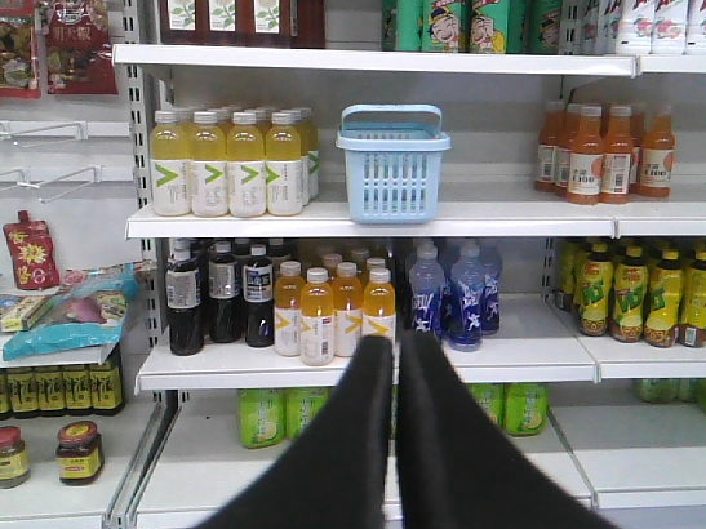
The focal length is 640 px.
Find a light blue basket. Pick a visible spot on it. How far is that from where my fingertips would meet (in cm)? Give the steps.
Where the fingertips would meet: at (397, 379), depth ≈ 12.0 cm
Light blue basket: at (394, 165), depth ≈ 108.1 cm
Ahead = object depth - fingertip depth = 108.1 - 12.0 = 96.1 cm
Right of the fingertips ≈ -0.4 cm
Down from the fingertips ≈ -12.2 cm
Straight-line distance = √(ahead² + right² + down²) = √(96.1² + (-0.4)² + (-12.2)²) = 96.9 cm
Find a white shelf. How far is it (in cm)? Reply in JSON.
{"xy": [504, 210], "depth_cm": 123.8}
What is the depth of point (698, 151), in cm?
152.6
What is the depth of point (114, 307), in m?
1.237
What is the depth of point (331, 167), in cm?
146.3
